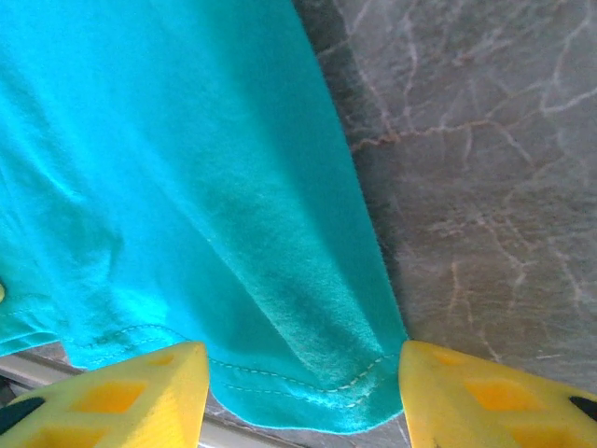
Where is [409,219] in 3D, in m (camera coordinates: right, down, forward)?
(0.023, 0.000, 0.078)

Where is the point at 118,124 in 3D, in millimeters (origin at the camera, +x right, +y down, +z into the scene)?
(-44, -23, 87)

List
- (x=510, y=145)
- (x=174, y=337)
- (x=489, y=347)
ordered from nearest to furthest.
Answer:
(x=510, y=145) < (x=489, y=347) < (x=174, y=337)

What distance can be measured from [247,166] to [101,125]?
0.155ft

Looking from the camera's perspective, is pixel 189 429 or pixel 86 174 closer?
pixel 189 429

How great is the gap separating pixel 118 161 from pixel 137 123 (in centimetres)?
2.2

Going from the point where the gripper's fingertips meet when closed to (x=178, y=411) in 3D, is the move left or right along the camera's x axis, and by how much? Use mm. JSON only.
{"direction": "left", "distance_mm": 26}

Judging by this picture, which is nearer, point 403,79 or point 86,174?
point 403,79

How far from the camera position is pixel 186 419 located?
0.08m

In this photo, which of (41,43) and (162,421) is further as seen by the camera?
(41,43)

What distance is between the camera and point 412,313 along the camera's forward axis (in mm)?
89

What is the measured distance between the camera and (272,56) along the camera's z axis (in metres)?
0.07

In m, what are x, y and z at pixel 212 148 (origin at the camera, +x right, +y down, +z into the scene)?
(-0.018, -0.014, 0.073)

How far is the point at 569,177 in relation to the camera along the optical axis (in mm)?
62

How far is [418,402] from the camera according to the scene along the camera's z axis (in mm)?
80

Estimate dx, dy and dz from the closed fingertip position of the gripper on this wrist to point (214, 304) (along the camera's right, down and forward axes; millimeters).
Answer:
(-25, -12, 9)

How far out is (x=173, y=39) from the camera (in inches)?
2.63

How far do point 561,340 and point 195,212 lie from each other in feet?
0.27

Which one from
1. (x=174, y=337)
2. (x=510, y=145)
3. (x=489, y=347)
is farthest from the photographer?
(x=174, y=337)

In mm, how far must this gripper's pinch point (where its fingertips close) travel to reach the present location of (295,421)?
22

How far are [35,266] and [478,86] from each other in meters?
0.17

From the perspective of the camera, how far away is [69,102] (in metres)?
0.09

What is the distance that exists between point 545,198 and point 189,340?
10.1 cm

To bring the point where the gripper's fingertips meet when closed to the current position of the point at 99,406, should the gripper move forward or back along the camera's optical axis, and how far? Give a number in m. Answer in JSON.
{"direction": "back", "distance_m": 0.023}

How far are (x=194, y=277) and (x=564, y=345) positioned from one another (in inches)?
3.58

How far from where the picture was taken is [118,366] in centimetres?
7.6

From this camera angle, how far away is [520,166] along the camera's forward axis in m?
0.06
